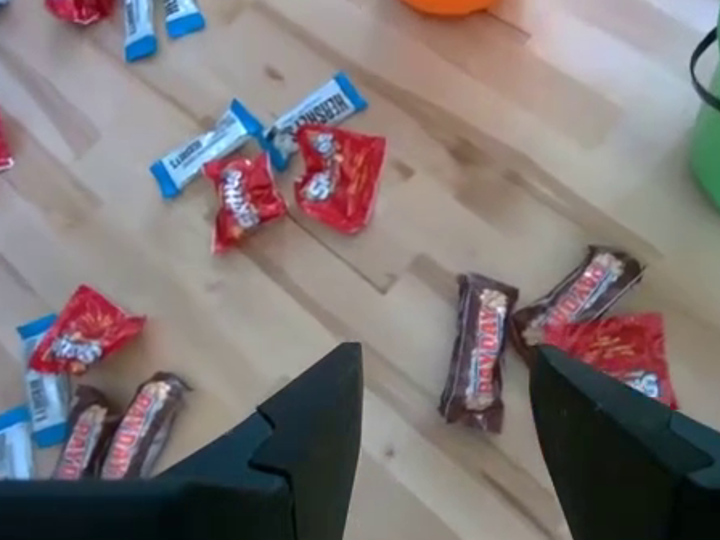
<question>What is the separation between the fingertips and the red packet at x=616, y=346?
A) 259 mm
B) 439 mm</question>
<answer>A) 259 mm</answer>
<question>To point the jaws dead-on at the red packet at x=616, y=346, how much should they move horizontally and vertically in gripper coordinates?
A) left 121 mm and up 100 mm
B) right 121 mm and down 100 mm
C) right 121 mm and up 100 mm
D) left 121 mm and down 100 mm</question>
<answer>B) right 121 mm and down 100 mm</answer>
